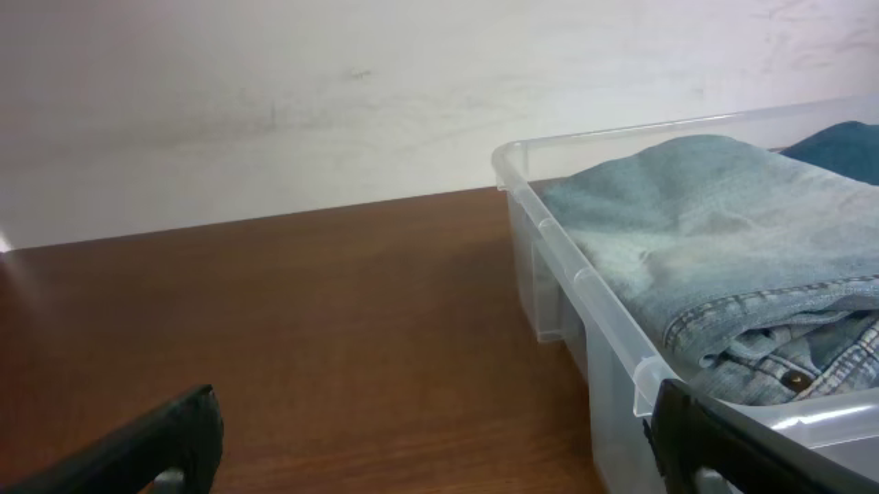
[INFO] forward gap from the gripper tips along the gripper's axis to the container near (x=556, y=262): 12.2 centimetres
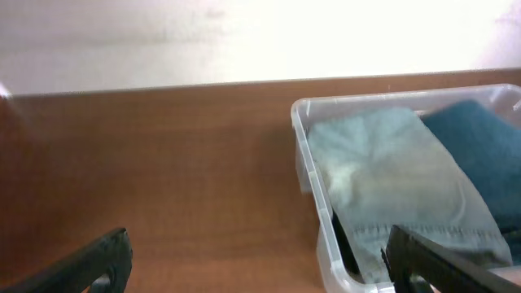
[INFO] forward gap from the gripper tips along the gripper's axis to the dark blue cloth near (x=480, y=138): 28.0 centimetres
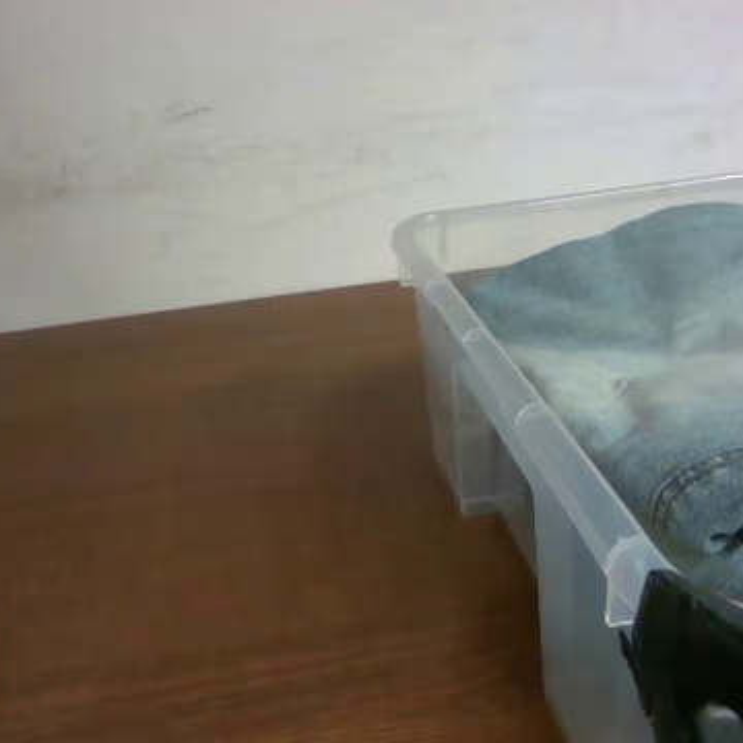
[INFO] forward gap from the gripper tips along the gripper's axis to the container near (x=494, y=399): 11.7 centimetres
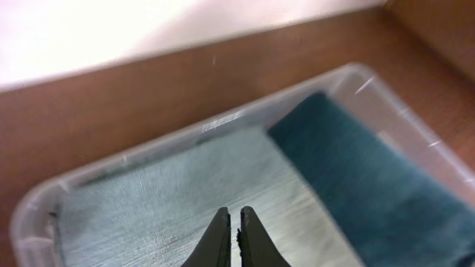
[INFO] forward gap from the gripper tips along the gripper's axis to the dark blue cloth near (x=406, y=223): 9.9 centimetres
